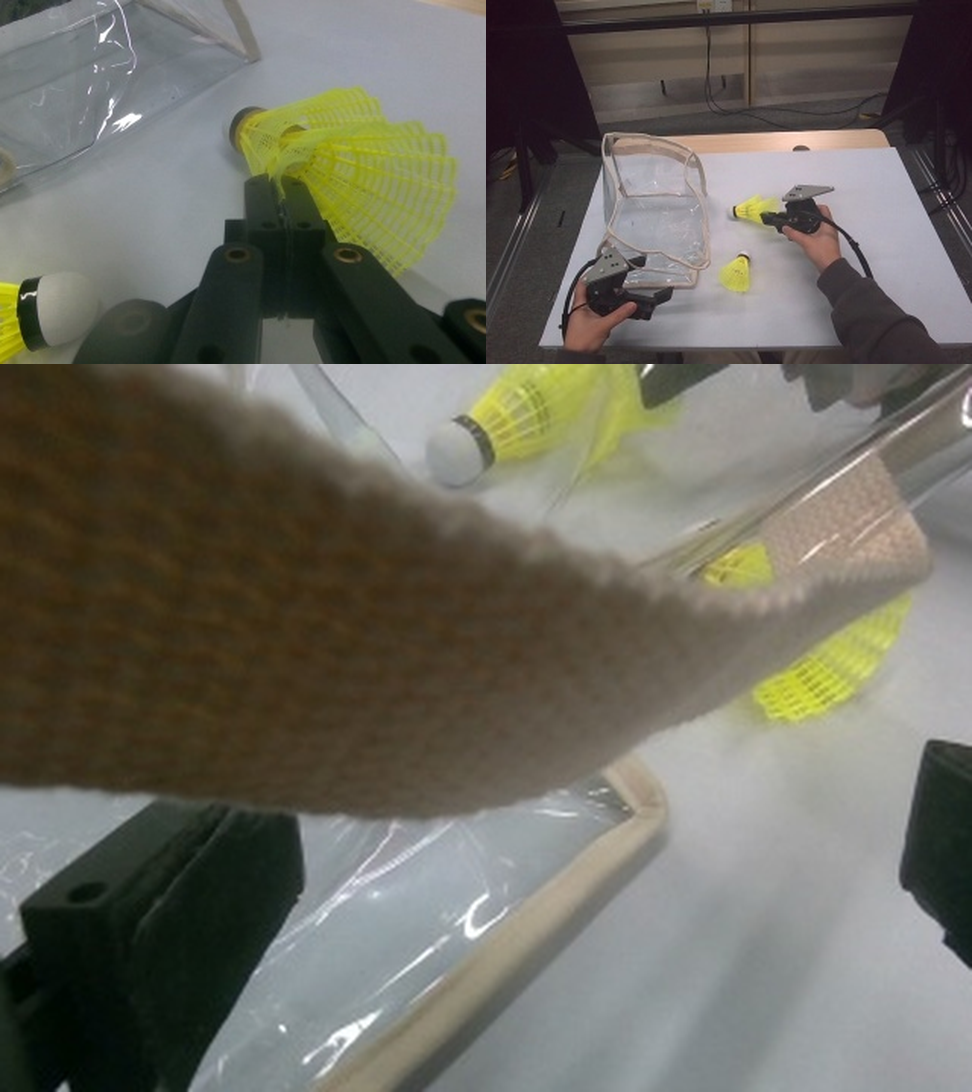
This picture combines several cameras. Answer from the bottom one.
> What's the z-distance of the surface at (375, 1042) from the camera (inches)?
5.3in.
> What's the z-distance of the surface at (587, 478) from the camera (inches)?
12.4in.
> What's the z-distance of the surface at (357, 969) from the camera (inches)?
5.9in.
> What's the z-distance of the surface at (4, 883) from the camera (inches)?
6.4in.
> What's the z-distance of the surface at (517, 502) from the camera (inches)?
11.7in.
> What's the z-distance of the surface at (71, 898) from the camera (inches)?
2.3in.
